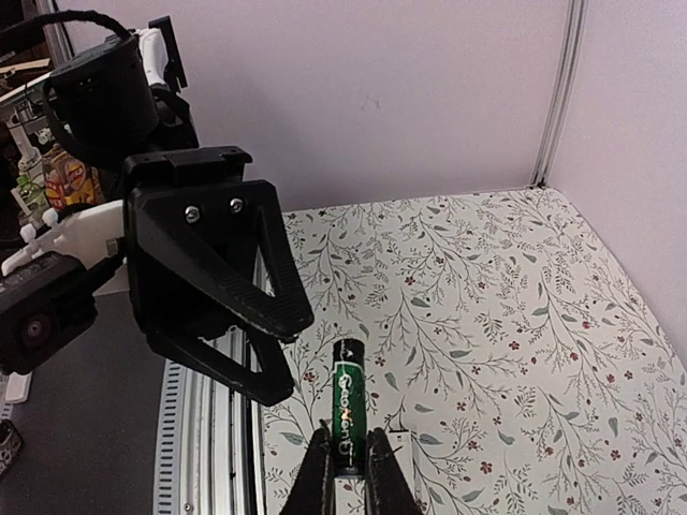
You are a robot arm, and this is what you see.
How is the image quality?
The image is a bit grainy and soft, with muted colours.

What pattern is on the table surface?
Leafy branches and small flowers

Which one is more distant from the lens: the spot located at x=349, y=416 or point x=246, y=361?
point x=246, y=361

whats closer to the camera point x=503, y=104 or point x=167, y=73
point x=167, y=73

depth check: point x=413, y=490 beyond point x=229, y=56? True or false?
False.

Work out how far point x=319, y=392 is from the camera's viewpoint. Give it in millimetres.
479

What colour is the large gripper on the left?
Black

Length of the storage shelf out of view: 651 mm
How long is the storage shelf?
The storage shelf is 651 mm long.

